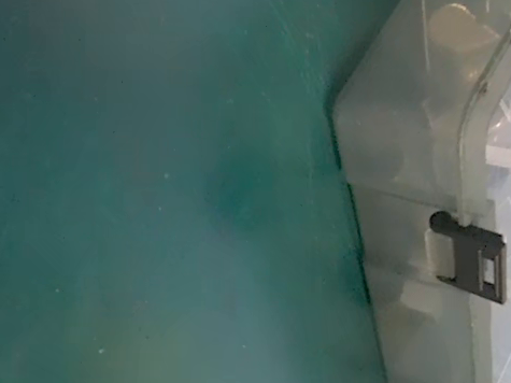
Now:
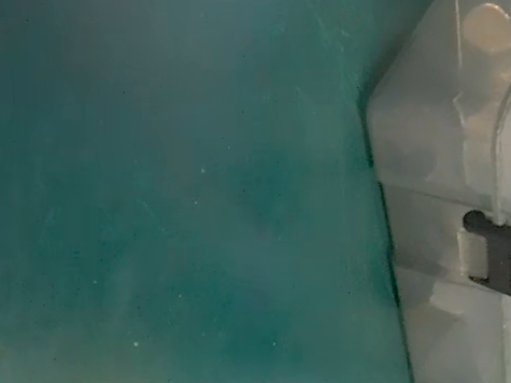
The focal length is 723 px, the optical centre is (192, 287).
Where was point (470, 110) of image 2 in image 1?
[437, 112]
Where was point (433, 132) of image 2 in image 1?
[400, 134]
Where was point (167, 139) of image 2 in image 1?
[129, 145]
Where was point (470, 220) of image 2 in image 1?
[437, 220]
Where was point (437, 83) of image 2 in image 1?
[404, 85]
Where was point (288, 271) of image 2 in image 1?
[257, 273]
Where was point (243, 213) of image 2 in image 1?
[209, 217]
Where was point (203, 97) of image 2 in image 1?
[166, 102]
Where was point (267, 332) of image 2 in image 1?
[236, 335]
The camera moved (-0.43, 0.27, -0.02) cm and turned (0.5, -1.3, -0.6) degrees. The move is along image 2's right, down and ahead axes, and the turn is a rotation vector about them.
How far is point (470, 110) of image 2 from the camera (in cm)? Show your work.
Same point in image 1: (437, 112)
Lens distortion: small, but non-square pixels can throw off triangulation
Estimated depth ≈ 19.8 cm
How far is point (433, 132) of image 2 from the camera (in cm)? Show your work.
Same point in image 1: (400, 134)
Lens distortion: small, but non-square pixels can throw off triangulation
Estimated depth ≈ 20.6 cm
